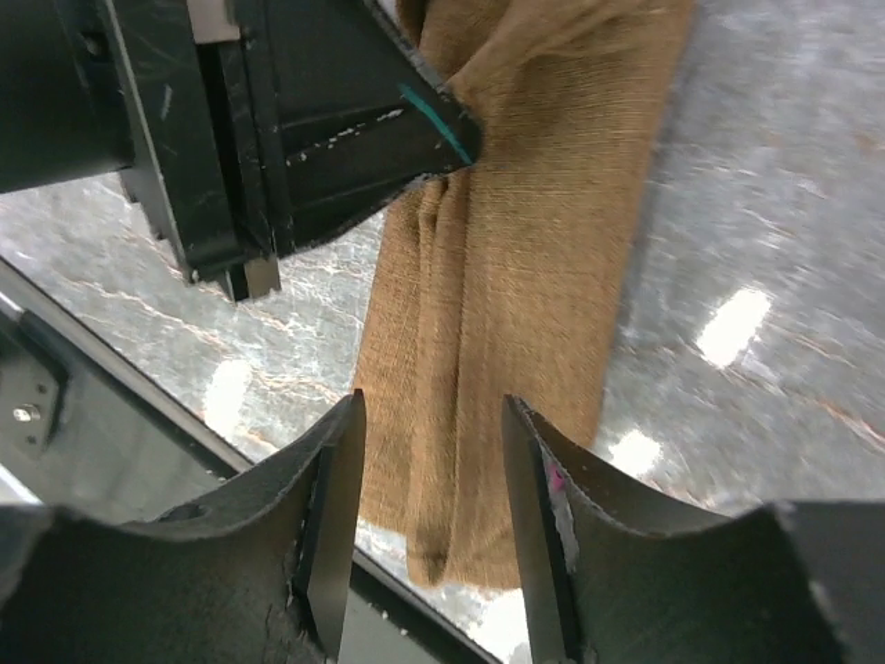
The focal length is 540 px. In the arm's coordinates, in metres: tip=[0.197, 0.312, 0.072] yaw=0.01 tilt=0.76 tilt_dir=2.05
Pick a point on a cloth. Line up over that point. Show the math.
Cloth: at (502, 262)
Going straight down, the gripper lands at: (489, 364)
Error right in the image ≈ 0.005 m
Error up in the image ≈ 0.036 m
Image right, in the arm's axes = (cos(yaw), sin(yaw)) = (cos(0.01), sin(0.01)) = (1.000, 0.010)
Image up, in the arm's axes = (-sin(yaw), cos(yaw)) = (-0.010, 1.000)
Move = error right × image right + error up × image up = 0.005 × (1.000, 0.010) + 0.036 × (-0.010, 1.000) = (0.005, 0.036) m
New position = tip + move = (0.197, 0.312) + (0.005, 0.036) = (0.202, 0.348) m
Distance to move = √(0.005² + 0.036²) = 0.036 m
Lined up to begin with (within 0.02 m)? 0.036 ≥ 0.02, so no
